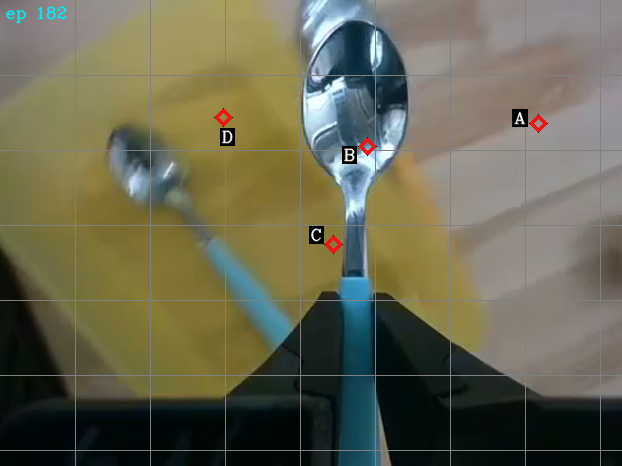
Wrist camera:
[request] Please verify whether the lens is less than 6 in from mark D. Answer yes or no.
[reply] no
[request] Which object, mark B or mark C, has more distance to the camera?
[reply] mark C
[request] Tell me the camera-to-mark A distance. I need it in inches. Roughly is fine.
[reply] approximately 10 in
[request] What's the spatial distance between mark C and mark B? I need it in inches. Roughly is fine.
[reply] approximately 5 in
